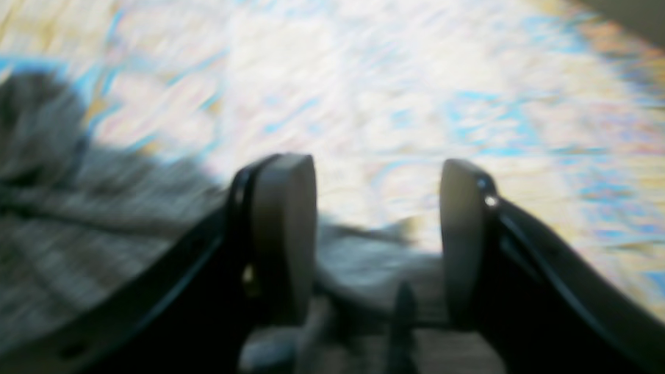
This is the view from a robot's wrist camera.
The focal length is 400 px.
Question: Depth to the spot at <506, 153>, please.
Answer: 33.4 cm from the camera.

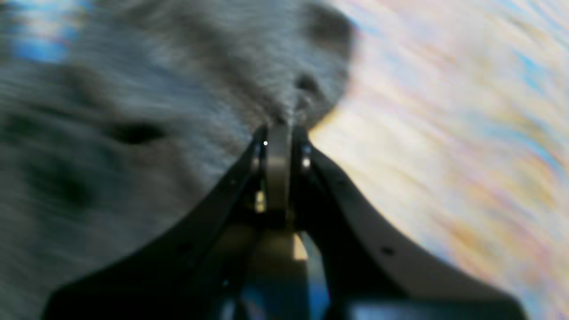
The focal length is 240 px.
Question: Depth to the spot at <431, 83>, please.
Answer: 12.4 cm from the camera.

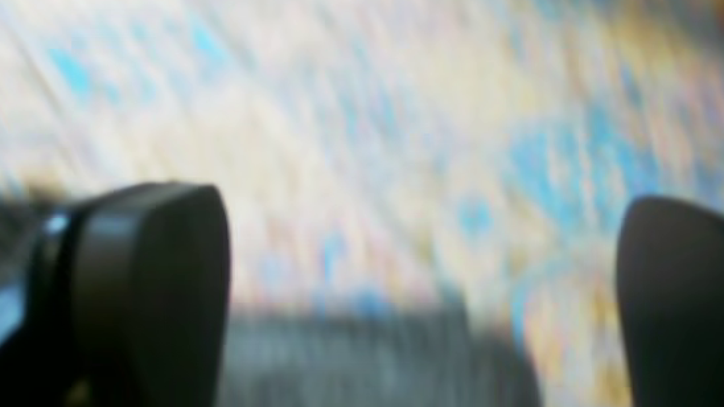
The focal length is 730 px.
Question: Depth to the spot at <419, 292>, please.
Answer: 29.9 cm from the camera.

